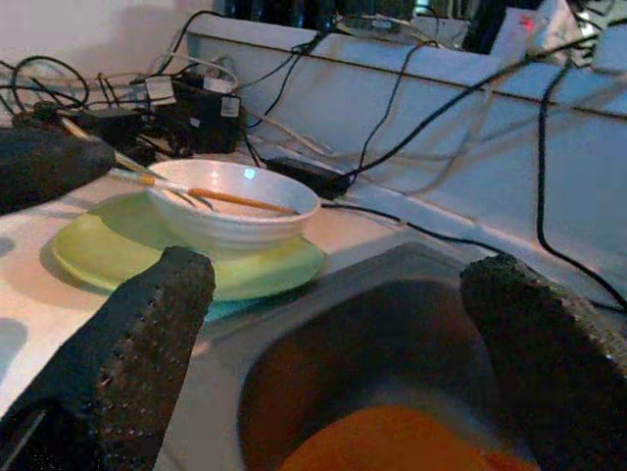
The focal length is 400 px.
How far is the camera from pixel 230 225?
1.001 ft

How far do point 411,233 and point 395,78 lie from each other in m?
0.21

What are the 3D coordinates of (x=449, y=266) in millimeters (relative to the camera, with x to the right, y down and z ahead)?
(158, 41, 462)

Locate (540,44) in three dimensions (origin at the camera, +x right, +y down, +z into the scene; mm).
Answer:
(242, -200, 419)

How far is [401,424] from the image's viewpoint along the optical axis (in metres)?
0.38

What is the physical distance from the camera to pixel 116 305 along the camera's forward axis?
0.07 metres

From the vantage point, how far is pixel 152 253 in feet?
1.15

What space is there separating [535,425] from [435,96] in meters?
0.48

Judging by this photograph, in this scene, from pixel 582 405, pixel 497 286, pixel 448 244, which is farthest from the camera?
pixel 448 244

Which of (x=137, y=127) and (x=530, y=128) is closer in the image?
(x=530, y=128)

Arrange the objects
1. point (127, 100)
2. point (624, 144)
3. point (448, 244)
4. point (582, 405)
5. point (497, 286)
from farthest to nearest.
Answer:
point (127, 100)
point (448, 244)
point (624, 144)
point (497, 286)
point (582, 405)

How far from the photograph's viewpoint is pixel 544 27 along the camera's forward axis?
0.42 m

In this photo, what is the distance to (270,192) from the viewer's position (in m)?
0.41

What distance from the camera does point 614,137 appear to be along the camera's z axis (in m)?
0.39

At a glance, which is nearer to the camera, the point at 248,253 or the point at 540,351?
the point at 540,351

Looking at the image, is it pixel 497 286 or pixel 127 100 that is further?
pixel 127 100

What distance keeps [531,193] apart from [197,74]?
0.59m

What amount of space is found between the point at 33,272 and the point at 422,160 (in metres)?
0.45

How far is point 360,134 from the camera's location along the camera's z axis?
58.8 cm

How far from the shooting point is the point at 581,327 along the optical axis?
2.65 inches

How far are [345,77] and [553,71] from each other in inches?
10.89

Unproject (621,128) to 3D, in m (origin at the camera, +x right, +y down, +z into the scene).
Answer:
(0.300, -0.101, 0.384)

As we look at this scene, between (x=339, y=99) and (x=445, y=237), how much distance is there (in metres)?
0.26
